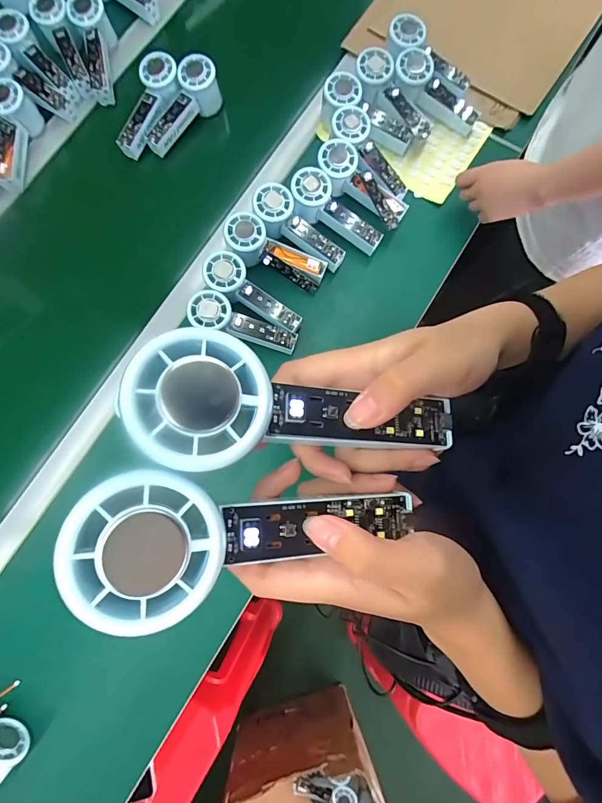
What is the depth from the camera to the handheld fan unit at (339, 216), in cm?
58.9
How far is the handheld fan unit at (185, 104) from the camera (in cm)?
63.1
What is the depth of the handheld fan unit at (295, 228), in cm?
58.4
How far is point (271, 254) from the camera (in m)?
0.558
